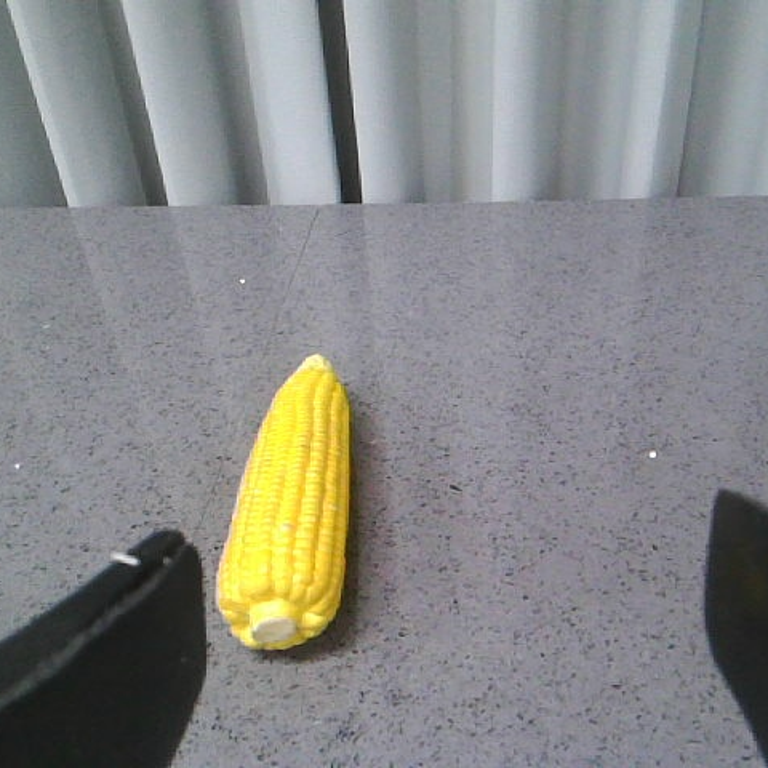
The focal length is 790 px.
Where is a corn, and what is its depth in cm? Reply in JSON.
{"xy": [284, 556], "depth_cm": 30.1}
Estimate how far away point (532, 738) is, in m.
0.289
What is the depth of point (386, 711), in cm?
30.0
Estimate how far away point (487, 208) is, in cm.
67.8
